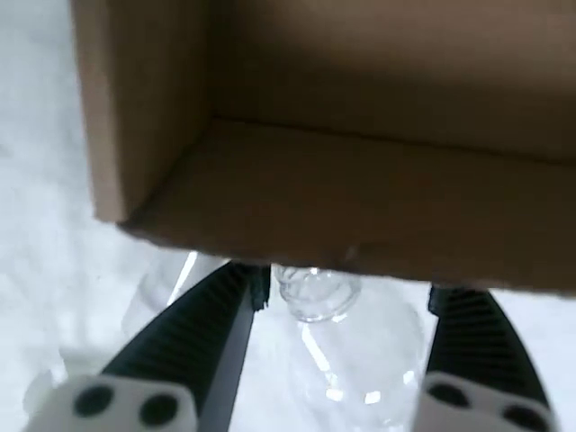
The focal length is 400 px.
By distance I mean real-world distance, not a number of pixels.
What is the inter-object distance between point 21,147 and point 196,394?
0.285 ft

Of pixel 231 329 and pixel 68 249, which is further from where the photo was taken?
pixel 68 249

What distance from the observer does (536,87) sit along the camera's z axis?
0.107 m

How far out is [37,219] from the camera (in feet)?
0.412

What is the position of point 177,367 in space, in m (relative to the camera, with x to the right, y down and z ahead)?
(-0.025, 0.032, 0.086)

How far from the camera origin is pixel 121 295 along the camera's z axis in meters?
0.139

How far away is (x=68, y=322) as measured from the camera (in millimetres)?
144

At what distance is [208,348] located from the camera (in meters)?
0.092

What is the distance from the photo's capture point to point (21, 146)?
0.115 meters

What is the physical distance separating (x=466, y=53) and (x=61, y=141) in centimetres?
11.1

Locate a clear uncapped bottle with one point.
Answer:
(316, 292)

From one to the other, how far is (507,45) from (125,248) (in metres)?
0.123

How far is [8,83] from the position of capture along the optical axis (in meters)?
0.107

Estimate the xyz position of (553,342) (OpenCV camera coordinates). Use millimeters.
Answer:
(95, 47, 151)

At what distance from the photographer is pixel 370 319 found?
0.477 ft

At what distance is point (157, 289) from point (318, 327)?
58 millimetres

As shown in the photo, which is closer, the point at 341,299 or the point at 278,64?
the point at 278,64
